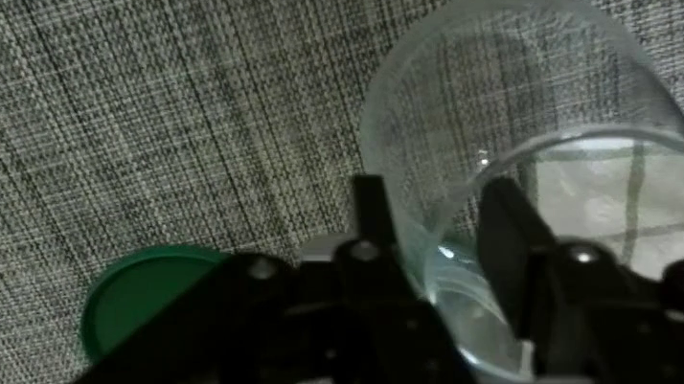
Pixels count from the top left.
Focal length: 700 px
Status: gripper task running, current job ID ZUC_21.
<question>Find the distance between the surface at x=37, y=44 and the green lid @ x=145, y=298. Report lengths in centimetres. Round it. Don't use digits.</question>
<answer>eleven centimetres</answer>
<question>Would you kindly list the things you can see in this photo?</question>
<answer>I can see a clear container, a round green object, a black gripper, a grey woven fabric and a pale cloth with stripes.</answer>
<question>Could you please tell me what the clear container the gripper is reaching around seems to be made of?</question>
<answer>It seems to be made of clear plastic or glass.</answer>
<question>Looking at this photo, what's the depth of the surface at x=37, y=44? Report lengths in centimetres. Round it. Don't use digits.</question>
<answer>twenty-four centimetres</answer>
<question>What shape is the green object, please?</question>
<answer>Round, like a disk.</answer>
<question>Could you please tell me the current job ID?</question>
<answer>The current job ID is ZUC_21.</answer>
